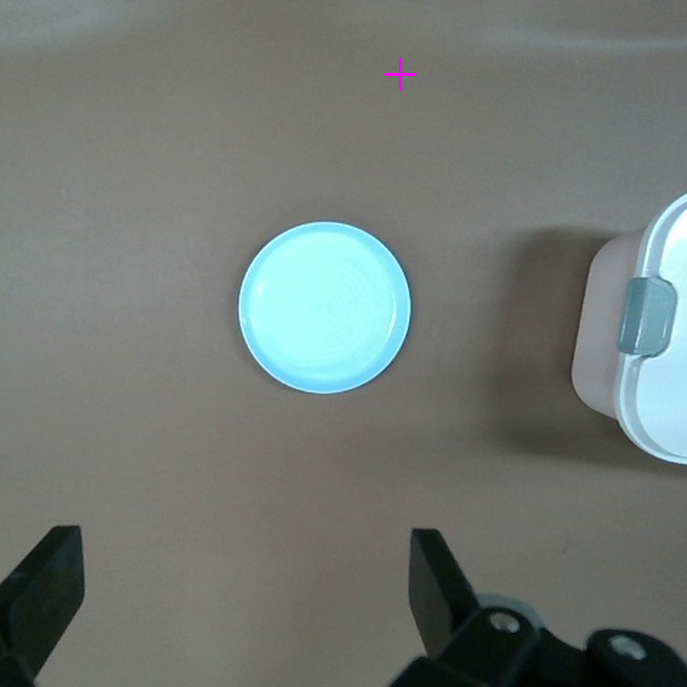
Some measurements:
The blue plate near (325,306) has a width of 18.9 cm.
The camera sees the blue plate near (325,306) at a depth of 61.6 cm.
